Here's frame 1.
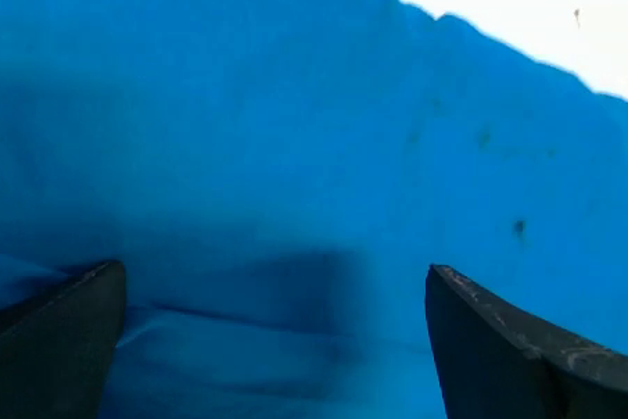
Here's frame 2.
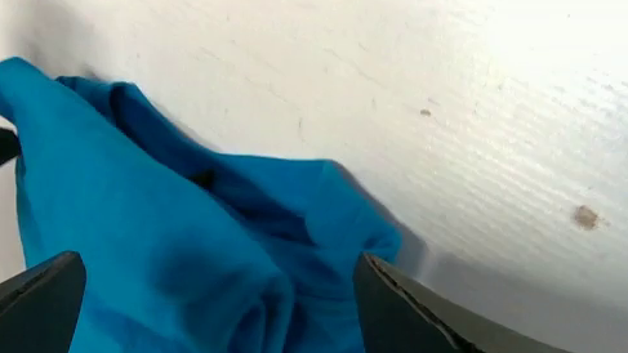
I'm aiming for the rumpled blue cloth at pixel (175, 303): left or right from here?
Left

